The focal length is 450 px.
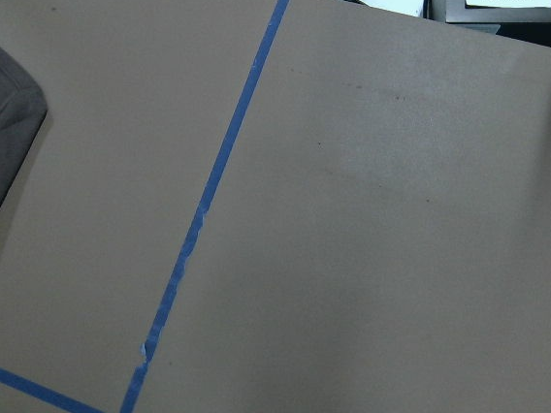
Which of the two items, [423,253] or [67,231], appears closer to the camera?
[423,253]

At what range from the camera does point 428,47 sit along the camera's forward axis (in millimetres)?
388

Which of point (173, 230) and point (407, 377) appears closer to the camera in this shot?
point (407, 377)

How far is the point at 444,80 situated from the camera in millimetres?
381

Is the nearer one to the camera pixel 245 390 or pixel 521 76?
pixel 245 390

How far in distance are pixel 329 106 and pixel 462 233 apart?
15.2 cm

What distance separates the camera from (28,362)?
0.372 meters

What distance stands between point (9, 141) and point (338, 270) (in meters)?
0.318

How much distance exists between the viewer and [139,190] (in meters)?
0.391

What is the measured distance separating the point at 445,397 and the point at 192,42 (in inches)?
14.42

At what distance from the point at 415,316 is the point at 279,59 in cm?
24.7

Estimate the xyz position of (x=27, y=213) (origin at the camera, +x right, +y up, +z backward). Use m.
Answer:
(-0.219, -0.006, -0.399)

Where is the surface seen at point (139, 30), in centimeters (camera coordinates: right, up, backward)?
(-12.9, 16.7, -42.2)

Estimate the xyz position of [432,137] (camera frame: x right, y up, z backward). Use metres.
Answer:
(0.131, 0.058, -0.373)

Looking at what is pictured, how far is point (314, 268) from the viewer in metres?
0.362

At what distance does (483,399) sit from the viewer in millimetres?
331

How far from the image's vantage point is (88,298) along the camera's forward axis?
0.377m

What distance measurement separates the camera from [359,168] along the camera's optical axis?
37.4 cm

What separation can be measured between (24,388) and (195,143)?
24.4 centimetres

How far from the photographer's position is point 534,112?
36.7 cm

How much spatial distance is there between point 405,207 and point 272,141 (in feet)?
0.412
